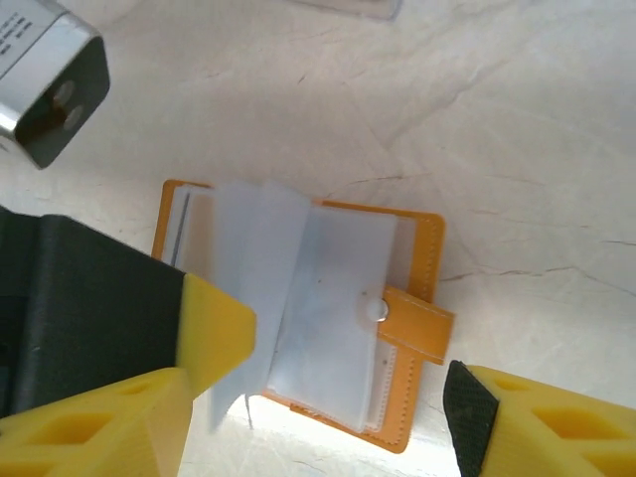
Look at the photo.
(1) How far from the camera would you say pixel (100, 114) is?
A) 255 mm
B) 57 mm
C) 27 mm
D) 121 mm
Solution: A
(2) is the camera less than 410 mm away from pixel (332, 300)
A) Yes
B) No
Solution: A
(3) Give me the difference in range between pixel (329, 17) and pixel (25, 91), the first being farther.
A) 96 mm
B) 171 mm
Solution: A
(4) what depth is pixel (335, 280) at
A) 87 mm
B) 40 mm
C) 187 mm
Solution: C
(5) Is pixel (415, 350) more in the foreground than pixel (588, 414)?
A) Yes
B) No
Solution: B
